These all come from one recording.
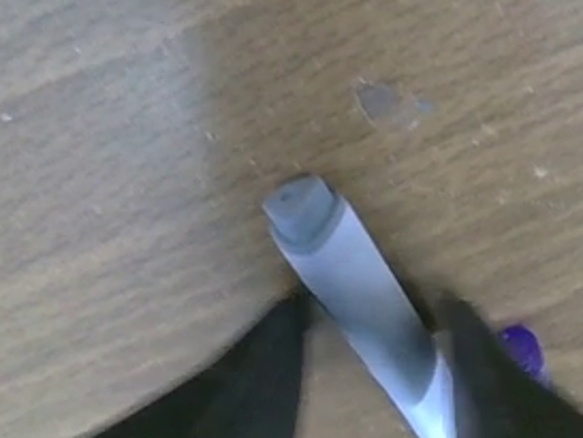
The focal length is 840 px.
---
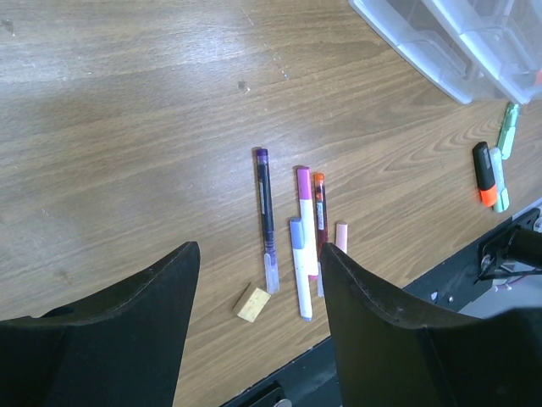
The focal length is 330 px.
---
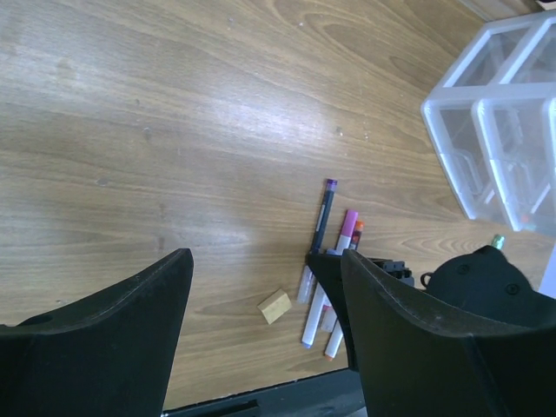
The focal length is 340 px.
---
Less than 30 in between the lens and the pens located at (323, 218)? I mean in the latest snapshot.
yes
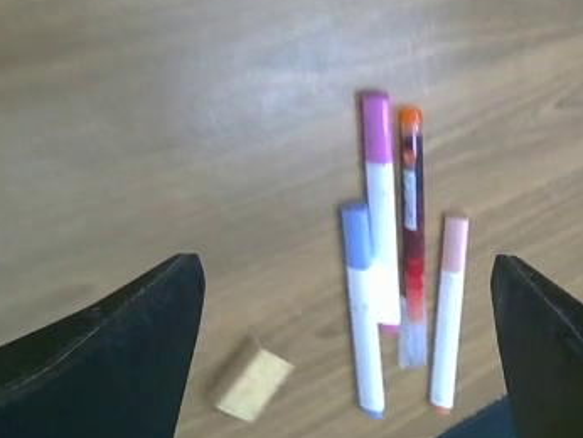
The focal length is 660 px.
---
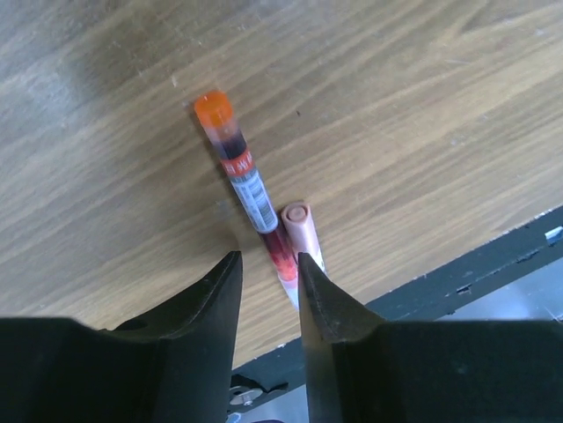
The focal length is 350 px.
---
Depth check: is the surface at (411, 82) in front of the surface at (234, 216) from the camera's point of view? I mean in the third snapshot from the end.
no
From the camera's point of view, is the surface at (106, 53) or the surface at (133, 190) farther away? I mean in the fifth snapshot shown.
The surface at (133, 190) is deeper.
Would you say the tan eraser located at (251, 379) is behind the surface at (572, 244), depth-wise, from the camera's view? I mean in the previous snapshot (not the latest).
no
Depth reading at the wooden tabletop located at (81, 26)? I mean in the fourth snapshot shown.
It's 8.9 in away.
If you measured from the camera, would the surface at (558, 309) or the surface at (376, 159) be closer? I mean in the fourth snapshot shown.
The surface at (558, 309) is closest.
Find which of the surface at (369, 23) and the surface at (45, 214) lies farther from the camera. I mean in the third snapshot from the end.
That's the surface at (369, 23).
